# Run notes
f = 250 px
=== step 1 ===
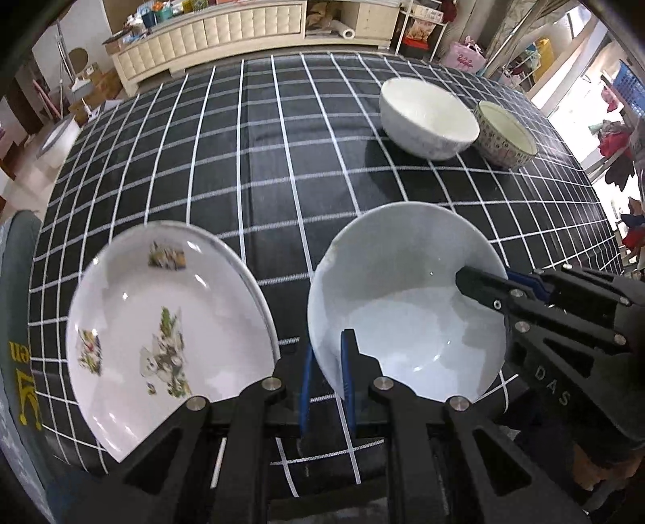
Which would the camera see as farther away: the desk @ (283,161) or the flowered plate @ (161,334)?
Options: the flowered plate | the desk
the desk
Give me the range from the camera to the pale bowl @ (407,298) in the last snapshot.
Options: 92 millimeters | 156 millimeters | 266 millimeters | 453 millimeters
156 millimeters
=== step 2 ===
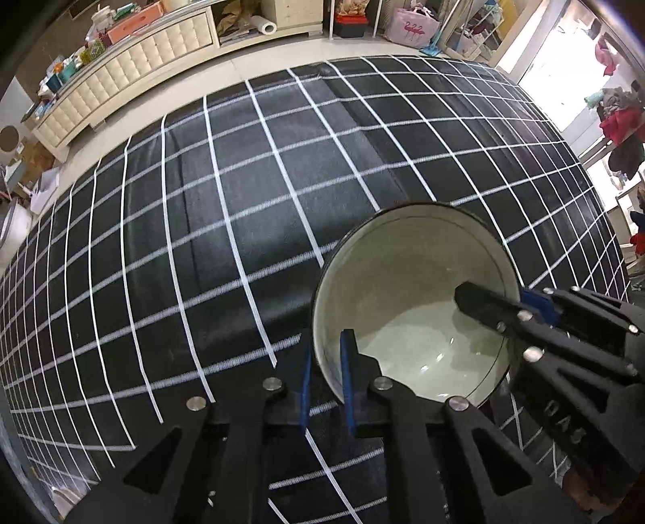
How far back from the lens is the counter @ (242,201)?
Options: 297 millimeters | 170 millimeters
170 millimeters
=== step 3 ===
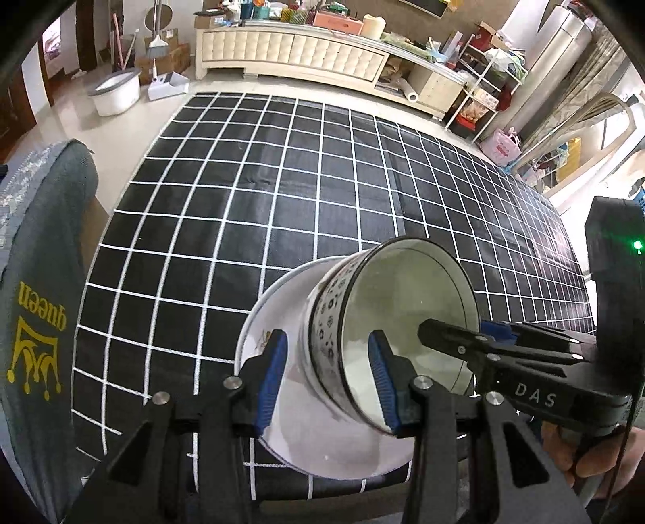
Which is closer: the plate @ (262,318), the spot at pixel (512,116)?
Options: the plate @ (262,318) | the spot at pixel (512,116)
the plate @ (262,318)
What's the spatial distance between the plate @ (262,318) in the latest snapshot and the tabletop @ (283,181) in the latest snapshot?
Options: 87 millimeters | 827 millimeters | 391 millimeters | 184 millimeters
184 millimeters
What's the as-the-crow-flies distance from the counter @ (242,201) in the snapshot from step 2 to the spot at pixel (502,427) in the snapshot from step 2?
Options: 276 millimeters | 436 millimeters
276 millimeters
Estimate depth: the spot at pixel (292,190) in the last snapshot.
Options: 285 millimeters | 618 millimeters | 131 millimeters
285 millimeters
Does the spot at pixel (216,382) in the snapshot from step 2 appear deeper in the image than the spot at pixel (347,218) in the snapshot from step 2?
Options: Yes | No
No
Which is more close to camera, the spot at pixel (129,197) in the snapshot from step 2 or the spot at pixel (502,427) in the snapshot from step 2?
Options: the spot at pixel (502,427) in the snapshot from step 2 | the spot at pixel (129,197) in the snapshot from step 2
the spot at pixel (502,427) in the snapshot from step 2
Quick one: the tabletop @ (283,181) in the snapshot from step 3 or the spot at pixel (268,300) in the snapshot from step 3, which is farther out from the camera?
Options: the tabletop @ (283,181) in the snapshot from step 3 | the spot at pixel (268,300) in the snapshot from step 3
the tabletop @ (283,181) in the snapshot from step 3
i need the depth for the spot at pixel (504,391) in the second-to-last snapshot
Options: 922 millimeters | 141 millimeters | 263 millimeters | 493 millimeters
141 millimeters
